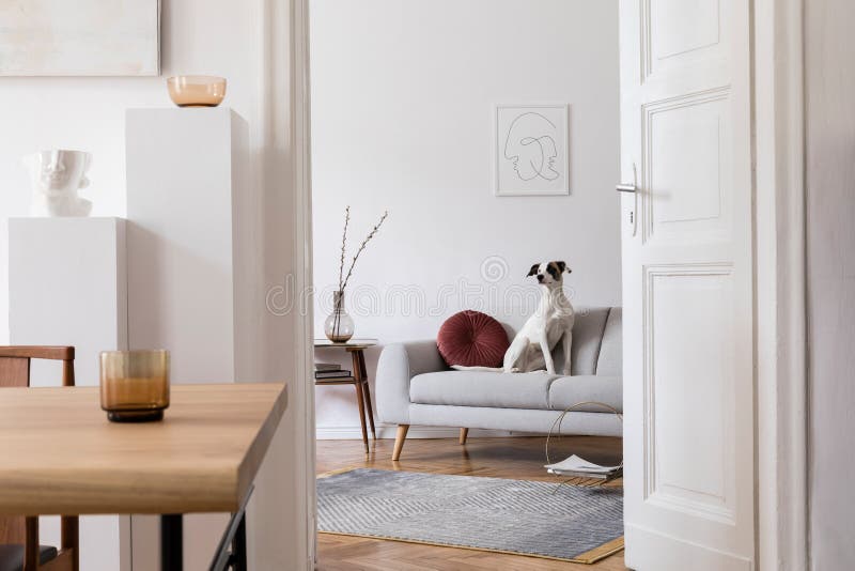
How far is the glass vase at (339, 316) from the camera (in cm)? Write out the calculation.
Edges: (343, 292), (329, 340)
Real span: about 28.4 cm
Span in the image = sqrt((343 - 329)^2 + (340 - 292)^2) = 50 px
Focal length: about 940 px
Depth = focal length * real span / span in the image = 940 * 28.4 / 50 = 533.9 cm
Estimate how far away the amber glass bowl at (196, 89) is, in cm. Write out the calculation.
Edges: (167, 90), (226, 90)
Real span: about 15.9 cm
Span in the image = 226 - 167 = 59 px
Depth = focal length * real span / span in the image = 940 * 15.9 / 59 = 253.3 cm
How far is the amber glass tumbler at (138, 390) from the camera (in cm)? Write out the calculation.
Edges: (134, 349), (134, 422)
Real span: about 8.7 cm
Span in the image = 422 - 349 = 73 px
Depth = focal length * real span / span in the image = 940 * 8.7 / 73 = 112.0 cm
